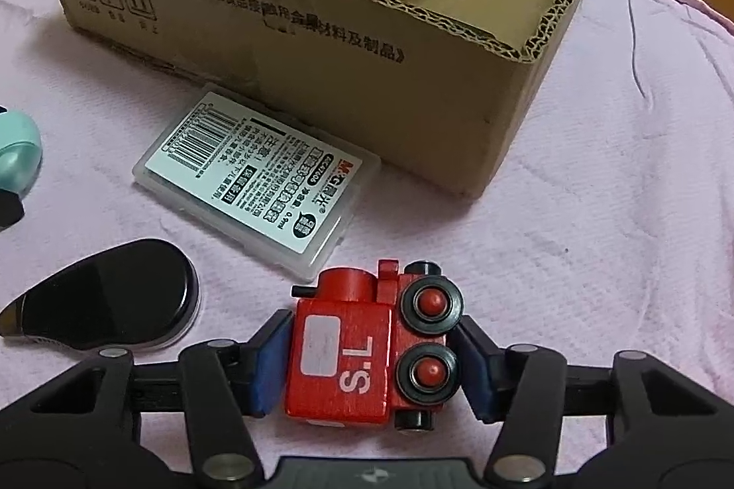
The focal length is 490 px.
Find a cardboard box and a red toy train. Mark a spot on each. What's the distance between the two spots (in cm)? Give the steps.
Cardboard box: at (430, 77), depth ≈ 14.1 cm
Red toy train: at (371, 355), depth ≈ 12.3 cm
Offset in the image plane ≈ 7.8 cm
Depth offset = 14.1 - 12.3 = 1.8 cm
Total distance = √(offset in the image plane² + depth offset²) = √(7.8² + 1.8²) = 8.0 cm
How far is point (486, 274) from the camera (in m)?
0.176
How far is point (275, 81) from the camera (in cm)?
18.1
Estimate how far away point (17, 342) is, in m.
0.151
